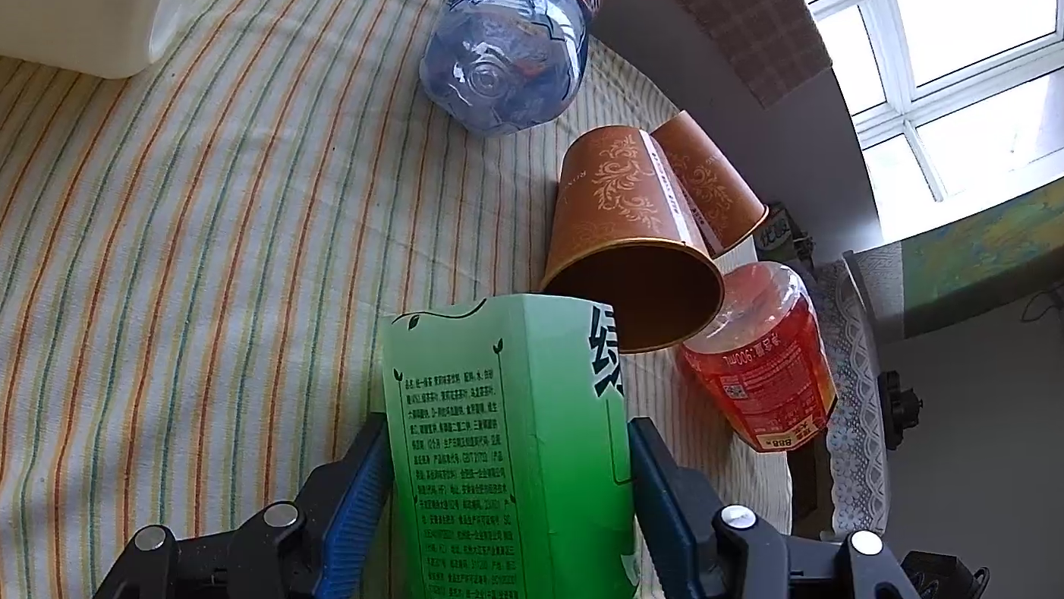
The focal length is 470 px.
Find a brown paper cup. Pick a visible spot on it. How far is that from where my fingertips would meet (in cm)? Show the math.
Where the fingertips would meet: at (505, 430), depth ~ 13.1 cm
Brown paper cup: at (657, 260), depth ~ 19.2 cm
Forward = object depth - fingertip depth = 19.2 - 13.1 = 6.1 cm
Right of the fingertips ~ 6.5 cm
Down from the fingertips ~ -5.5 cm
Straight-line distance = sqrt(forward**2 + right**2 + down**2) = sqrt(6.1**2 + 6.5**2 + (-5.5)**2) = 10.5 cm
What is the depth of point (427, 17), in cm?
19.5
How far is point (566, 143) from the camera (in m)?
0.24
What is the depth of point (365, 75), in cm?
16.0
